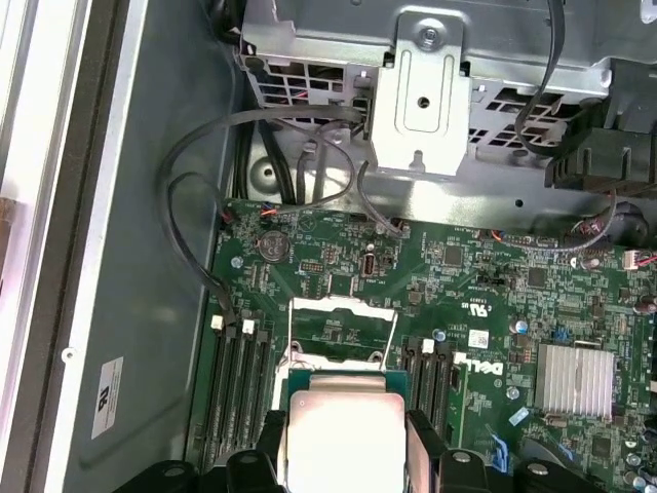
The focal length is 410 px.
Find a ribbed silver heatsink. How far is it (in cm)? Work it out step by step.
Location: (576, 375)
Edges: (572, 413), (577, 349)
Size in the image = sqrt((577 - 572)^2 + (413 - 349)^2) = 64 px
Actual size: about 4.1 cm
Distance from the camera = focal length * actual size / size in the image = 410 * 4.1 / 64 = 26.3 cm
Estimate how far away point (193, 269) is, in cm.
19.9
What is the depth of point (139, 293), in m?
0.183
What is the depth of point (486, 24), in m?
0.207
